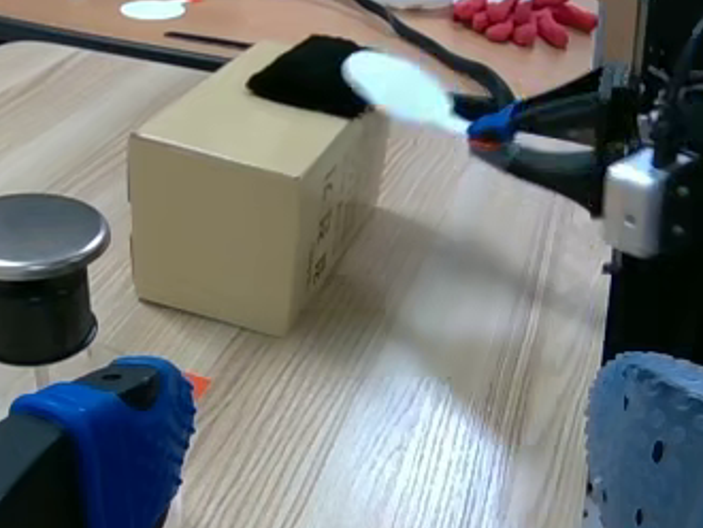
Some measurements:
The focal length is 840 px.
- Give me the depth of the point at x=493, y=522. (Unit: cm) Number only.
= 37.2
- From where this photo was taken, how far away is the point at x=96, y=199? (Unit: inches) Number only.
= 23.5
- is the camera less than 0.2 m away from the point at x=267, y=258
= no
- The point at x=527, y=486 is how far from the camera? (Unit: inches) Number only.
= 15.5
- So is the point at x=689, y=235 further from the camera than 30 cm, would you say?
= yes
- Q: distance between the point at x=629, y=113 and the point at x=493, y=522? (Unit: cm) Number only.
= 22.7
